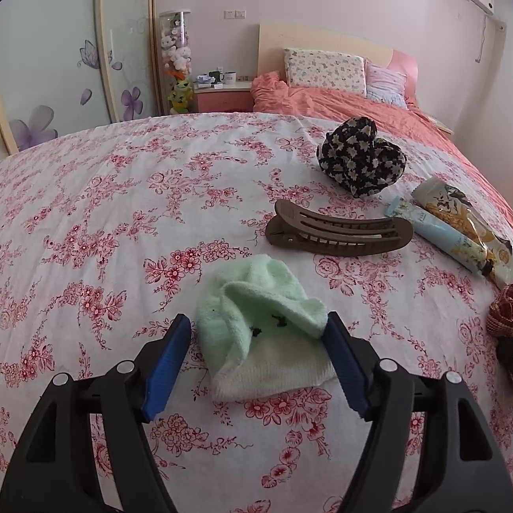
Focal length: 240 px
Confirm or deny: the green fluffy cloth is wider than 3 centimetres.
Yep.

Which one is more in the foreground, the torn snack wrapper at (446, 202) or the green fluffy cloth?
The green fluffy cloth.

The torn snack wrapper at (446, 202) is how far from the flowery sheet at (77, 246)? No need to be exact. Don't use digits.
Thirty-four centimetres.

